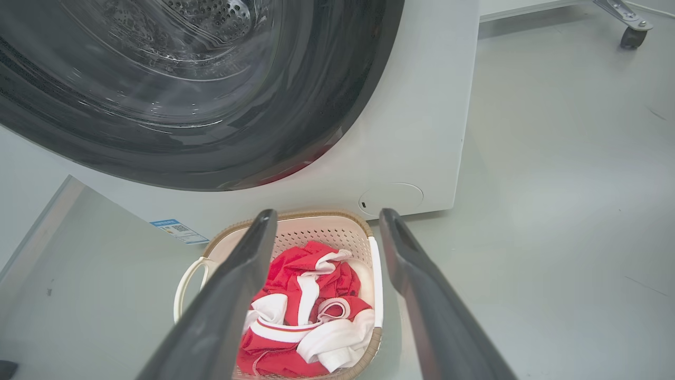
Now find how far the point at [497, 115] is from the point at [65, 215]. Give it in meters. 1.539
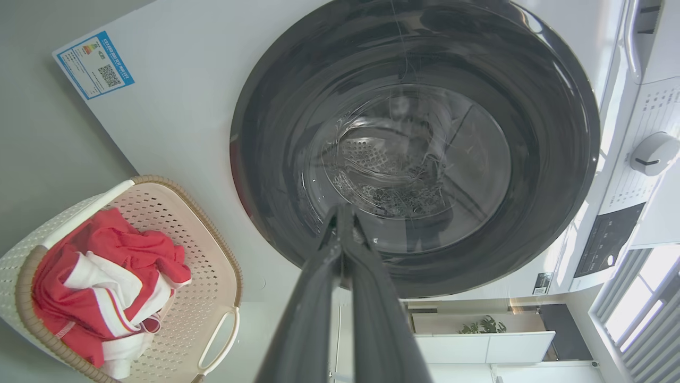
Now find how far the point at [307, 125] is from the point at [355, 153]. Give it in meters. 0.096
